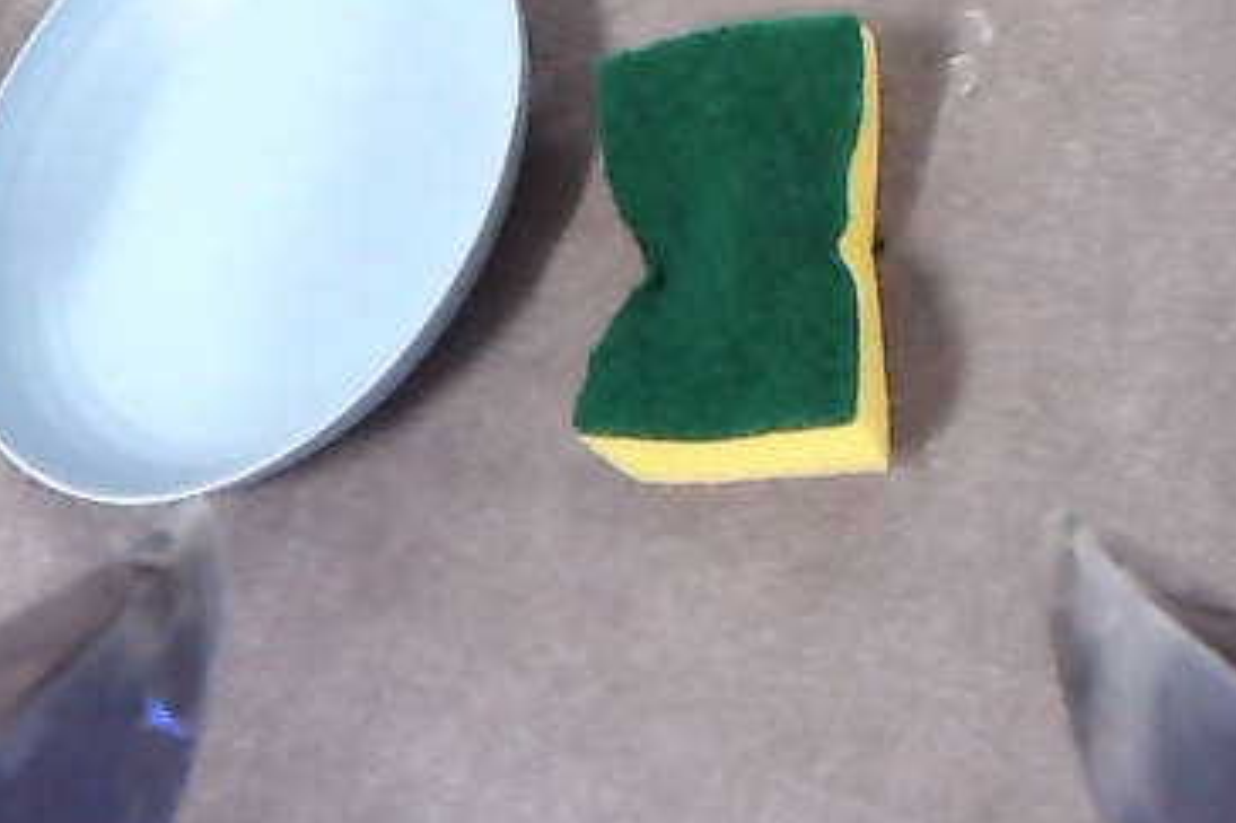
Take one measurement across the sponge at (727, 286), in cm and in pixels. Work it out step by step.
Physical size ≈ 10.3 cm
Edges: (718, 28), (735, 479)
Apparent size = sqrt((735 - 718)^2 + (479 - 28)^2) = 451 px
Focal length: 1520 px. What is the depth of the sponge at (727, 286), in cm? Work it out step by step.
Depth = focal length * physical size / apparent size = 1520 * 10.3 / 451 = 34.7 cm
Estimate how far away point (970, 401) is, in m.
0.33
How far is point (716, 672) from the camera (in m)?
0.34
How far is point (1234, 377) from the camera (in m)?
0.31
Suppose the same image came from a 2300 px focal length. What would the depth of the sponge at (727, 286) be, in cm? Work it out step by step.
Depth = focal length * physical size / apparent size = 2300 * 10.3 / 451 = 52.5 cm
